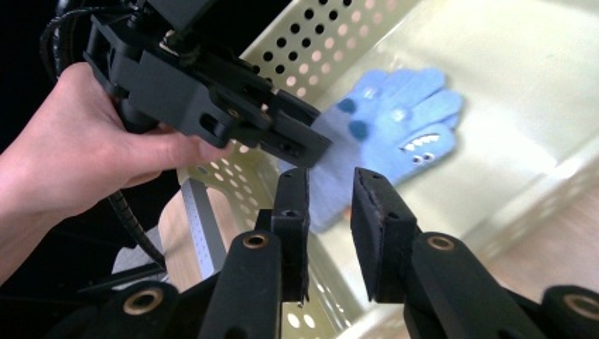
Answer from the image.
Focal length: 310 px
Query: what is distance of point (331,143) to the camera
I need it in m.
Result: The camera is 0.19 m from point (331,143).
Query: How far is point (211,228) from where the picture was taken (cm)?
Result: Approximately 20 cm.
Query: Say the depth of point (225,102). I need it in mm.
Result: Somewhere near 155 mm.
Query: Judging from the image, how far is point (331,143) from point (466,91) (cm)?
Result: About 11 cm.
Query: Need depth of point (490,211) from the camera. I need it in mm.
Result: It's 173 mm away.
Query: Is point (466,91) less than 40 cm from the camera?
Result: yes
